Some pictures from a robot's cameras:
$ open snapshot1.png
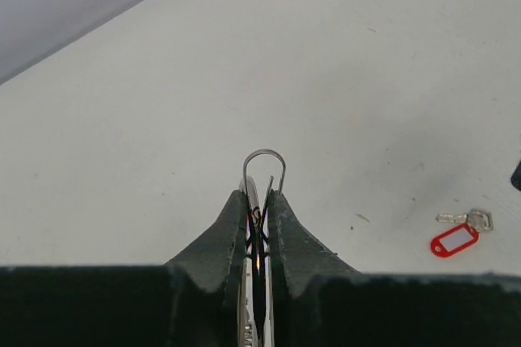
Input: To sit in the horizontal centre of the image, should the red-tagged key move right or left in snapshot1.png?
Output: left
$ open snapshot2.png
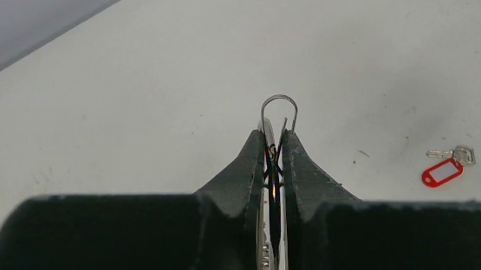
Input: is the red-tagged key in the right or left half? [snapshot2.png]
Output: right
